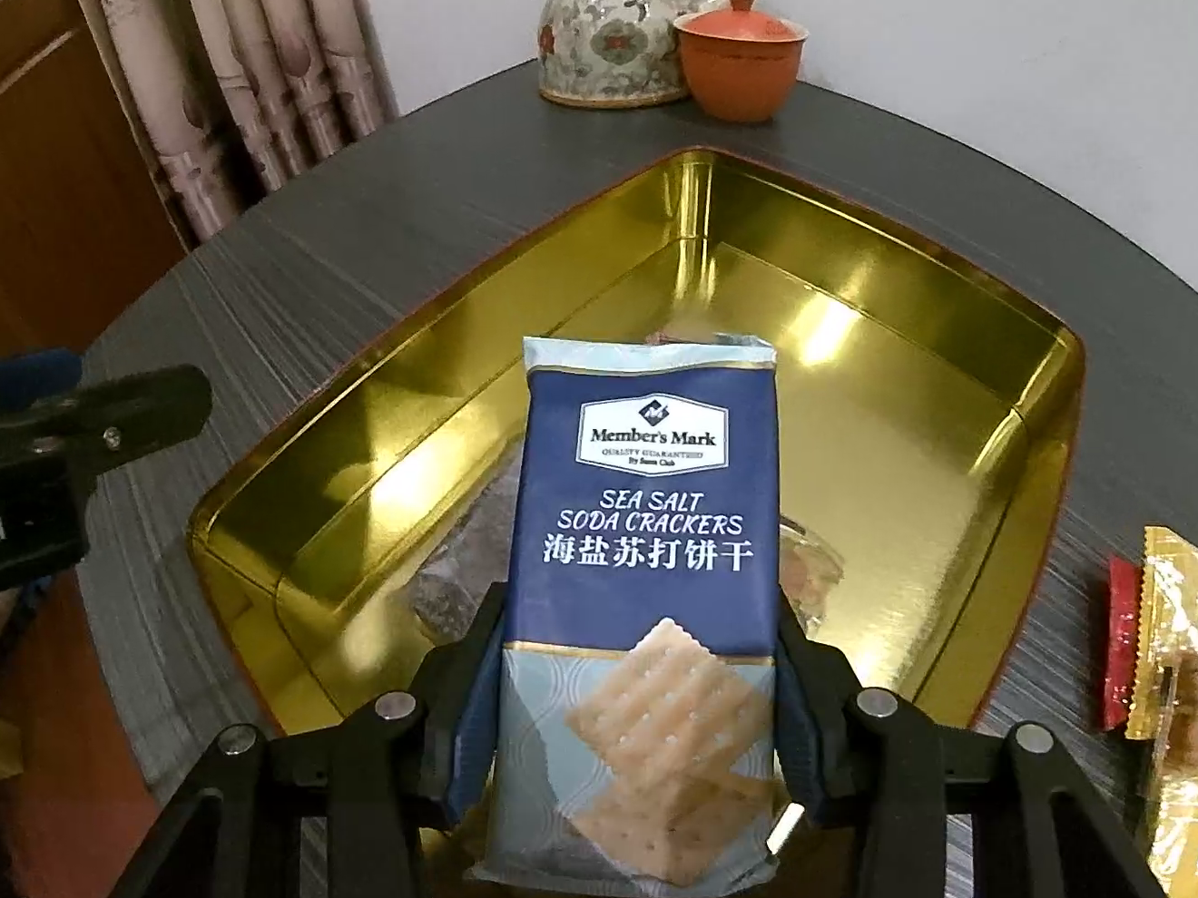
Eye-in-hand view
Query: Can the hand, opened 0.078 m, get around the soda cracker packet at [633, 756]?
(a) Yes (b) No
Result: (a)
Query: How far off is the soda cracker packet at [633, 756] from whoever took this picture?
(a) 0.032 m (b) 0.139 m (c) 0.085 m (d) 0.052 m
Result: (c)
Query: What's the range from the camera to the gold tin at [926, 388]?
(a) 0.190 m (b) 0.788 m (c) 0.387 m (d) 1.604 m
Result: (a)
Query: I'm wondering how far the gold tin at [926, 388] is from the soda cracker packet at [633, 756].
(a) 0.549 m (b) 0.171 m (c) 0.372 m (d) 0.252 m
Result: (b)
